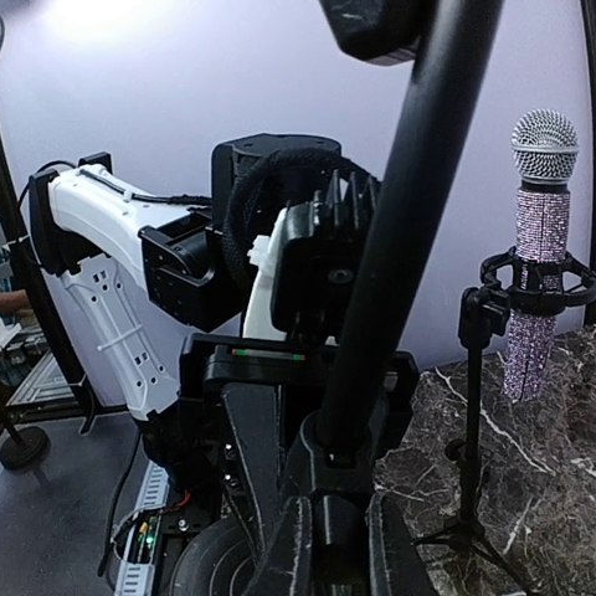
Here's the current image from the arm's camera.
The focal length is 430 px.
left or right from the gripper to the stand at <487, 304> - Right.
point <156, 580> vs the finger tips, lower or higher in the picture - Lower.
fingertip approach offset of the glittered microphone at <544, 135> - 21.3 cm.
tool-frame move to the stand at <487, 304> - 9.4 cm right, 2.8 cm down, 17.1 cm forward.
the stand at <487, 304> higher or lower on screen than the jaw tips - Higher.
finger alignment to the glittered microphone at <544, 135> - 13.8 cm right, 7.9 cm up.
